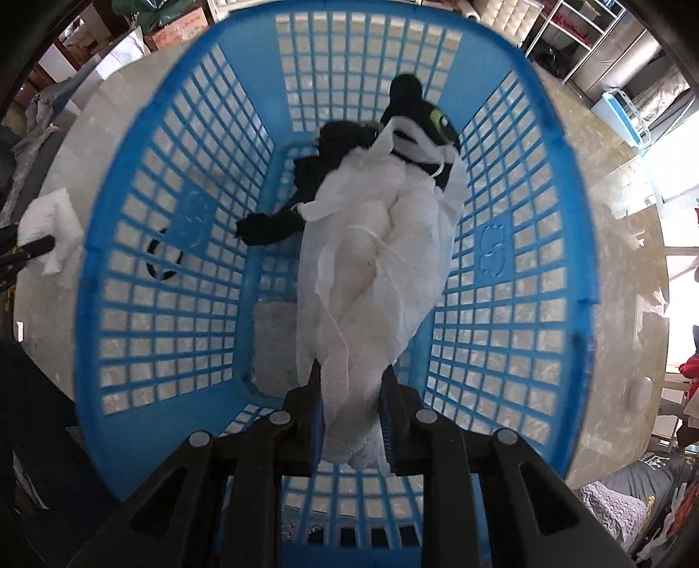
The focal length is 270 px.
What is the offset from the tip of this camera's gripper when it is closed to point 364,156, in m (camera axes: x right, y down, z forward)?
(0.007, -0.121, 0.012)

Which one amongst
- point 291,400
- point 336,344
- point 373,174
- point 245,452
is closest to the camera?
point 245,452

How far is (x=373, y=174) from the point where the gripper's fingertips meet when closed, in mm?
105

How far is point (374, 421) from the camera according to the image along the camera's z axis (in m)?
0.102

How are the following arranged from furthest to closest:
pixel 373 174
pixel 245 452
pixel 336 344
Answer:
1. pixel 373 174
2. pixel 336 344
3. pixel 245 452

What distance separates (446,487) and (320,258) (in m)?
0.104

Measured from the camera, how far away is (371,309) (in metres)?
0.107

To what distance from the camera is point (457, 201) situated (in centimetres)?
13.0

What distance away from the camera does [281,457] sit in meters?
0.062

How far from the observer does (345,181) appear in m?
0.138

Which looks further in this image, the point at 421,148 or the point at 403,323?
the point at 421,148

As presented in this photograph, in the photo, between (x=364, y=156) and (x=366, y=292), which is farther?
(x=364, y=156)

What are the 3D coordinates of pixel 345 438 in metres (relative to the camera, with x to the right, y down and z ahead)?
(-0.002, 0.060, 0.104)

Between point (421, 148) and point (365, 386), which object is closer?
point (365, 386)

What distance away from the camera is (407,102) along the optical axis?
0.418ft

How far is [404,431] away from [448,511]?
1.23 inches

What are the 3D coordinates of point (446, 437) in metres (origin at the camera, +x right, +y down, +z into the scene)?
(0.026, 0.038, 0.062)

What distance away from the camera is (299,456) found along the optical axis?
2.45 inches

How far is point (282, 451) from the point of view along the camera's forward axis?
0.063m

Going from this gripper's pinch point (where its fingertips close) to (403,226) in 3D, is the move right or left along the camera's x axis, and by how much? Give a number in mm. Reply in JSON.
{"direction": "right", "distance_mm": 23}

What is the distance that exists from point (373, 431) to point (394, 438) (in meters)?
0.039

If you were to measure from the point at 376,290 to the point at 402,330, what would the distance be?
0.065 feet

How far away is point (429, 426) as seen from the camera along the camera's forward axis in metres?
0.069

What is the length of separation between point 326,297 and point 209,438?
7.4 cm

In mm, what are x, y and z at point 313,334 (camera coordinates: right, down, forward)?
(-16, 16, 116)
